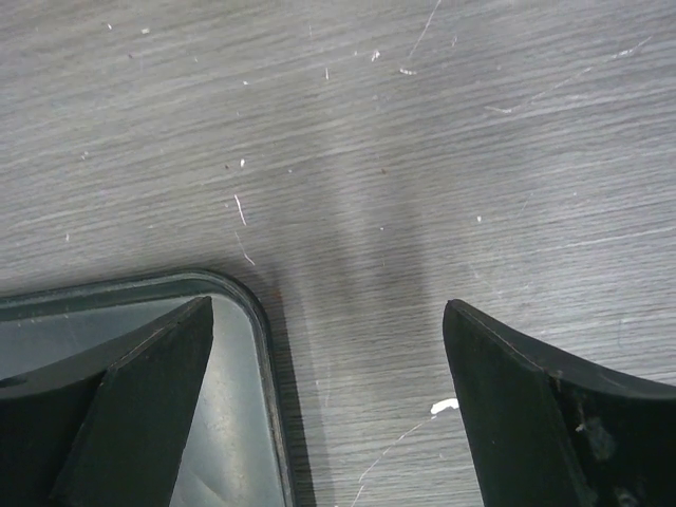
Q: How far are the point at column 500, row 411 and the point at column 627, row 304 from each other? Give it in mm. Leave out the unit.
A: 139
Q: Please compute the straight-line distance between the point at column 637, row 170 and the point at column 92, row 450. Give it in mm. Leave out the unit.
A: 232
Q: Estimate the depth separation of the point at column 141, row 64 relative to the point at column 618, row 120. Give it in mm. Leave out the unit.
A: 33
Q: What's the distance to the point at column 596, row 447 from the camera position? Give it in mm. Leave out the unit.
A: 63
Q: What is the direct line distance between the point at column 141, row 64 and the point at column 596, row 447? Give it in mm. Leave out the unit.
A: 255
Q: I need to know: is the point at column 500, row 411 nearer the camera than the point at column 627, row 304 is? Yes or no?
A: yes
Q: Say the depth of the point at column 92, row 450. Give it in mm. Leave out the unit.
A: 76
